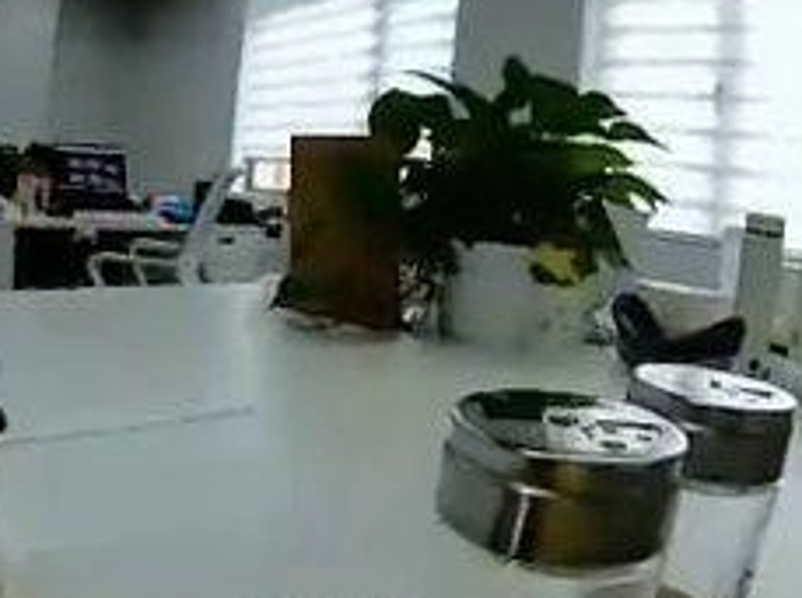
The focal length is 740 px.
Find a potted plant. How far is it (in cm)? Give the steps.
Location: (513, 183)
Edge pixels: (401, 224), (642, 178)
Size in pixels = √((642 - 401)² + (224 - 178)²) = 245 px
Actual size ≈ 30.8 cm
Distance from the camera = focal length × actual size / size in pixels = 740 × 30.8 / 245 = 93.0 cm
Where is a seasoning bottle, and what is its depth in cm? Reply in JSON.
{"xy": [562, 480], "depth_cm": 13.0}
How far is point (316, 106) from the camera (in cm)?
372.4
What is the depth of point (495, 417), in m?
0.151
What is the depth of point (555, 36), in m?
2.545
